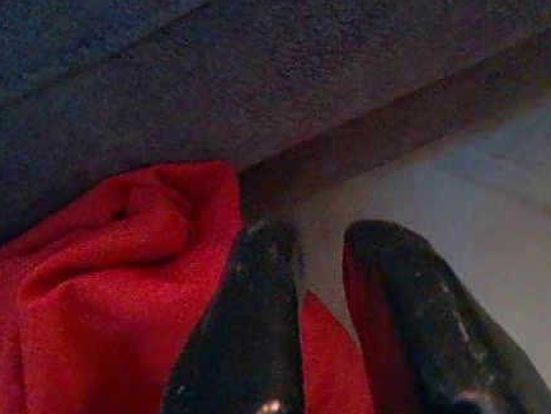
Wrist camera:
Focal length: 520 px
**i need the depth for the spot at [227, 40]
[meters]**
Its depth is about 0.162 meters.

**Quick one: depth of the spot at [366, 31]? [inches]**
About 7.1 inches.

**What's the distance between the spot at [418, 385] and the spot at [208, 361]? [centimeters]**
Somewhere around 2.5 centimeters.

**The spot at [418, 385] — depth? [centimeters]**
It's 6.1 centimeters away.

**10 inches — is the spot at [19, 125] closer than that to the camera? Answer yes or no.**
Yes.

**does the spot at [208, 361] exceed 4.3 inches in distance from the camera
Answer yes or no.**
No.

